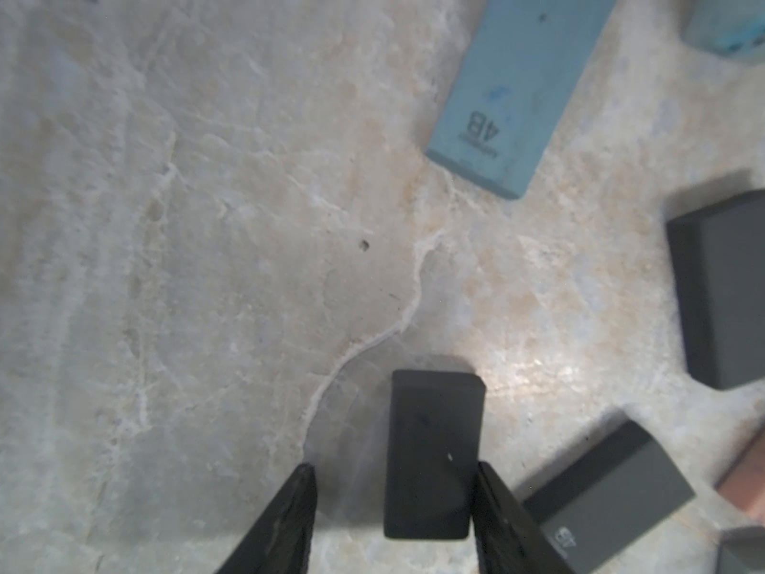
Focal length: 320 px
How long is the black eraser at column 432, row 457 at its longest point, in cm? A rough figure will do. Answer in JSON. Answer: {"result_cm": 5}
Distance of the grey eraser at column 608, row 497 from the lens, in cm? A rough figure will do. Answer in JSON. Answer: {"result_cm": 9}
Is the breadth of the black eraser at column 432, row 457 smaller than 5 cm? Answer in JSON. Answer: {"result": true}
